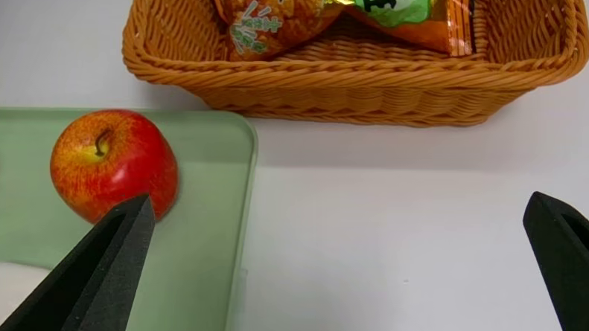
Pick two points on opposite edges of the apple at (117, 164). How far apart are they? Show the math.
Physical size ~ 7.7 cm
Edges: (50, 168), (175, 162)
Size in the image = sqrt((175 - 50)**2 + (168 - 162)**2) = 125 px
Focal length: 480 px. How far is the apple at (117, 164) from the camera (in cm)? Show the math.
Distance from the camera = focal length * physical size / size in the image = 480 * 7.7 / 125 = 29.6 cm
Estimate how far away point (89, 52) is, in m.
0.440
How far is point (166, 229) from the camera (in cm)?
35.0
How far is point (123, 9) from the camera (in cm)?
46.3
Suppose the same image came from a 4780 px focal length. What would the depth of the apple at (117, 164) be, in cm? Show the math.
Distance from the camera = focal length * physical size / size in the image = 4780 * 7.7 / 125 = 294.4 cm
